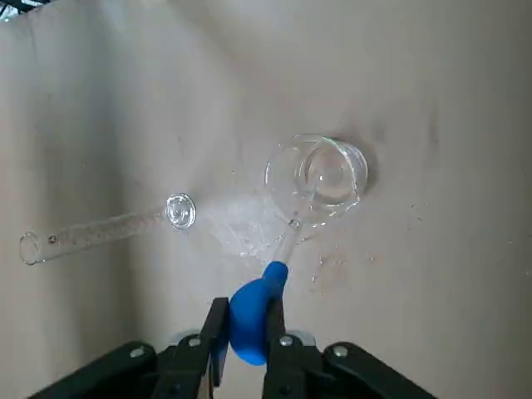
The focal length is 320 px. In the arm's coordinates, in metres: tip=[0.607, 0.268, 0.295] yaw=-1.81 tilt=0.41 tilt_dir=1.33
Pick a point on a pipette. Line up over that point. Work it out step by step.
Pipette: at (252, 316)
Spot straight below the gripper: (349, 217)
Error right in the image: about 0.009 m, ignoring height (the point only appears left of the landing spot because of the viewpoint)
Error up in the image: about 0.007 m, ignoring height (the point only appears below the landing spot because of the viewpoint)
Image right, in the arm's axes = (cos(yaw), sin(yaw)) = (cos(-1.81), sin(-1.81)) = (-0.237, -0.972)
Image up, in the arm's axes = (-sin(yaw), cos(yaw)) = (0.972, -0.237)
Move = error right * image right + error up * image up = 0.009 * (-0.237, -0.972) + 0.007 * (0.972, -0.237) = (0.005, -0.010) m
Goal = tip + move = (0.607, 0.268) + (0.005, -0.010) = (0.612, 0.258) m
Length of the move = sqrt(0.005^2 + (-0.010)^2) = 0.011 m
Lined up before moving (within 0.02 m)? 0.011 < 0.02, so yes
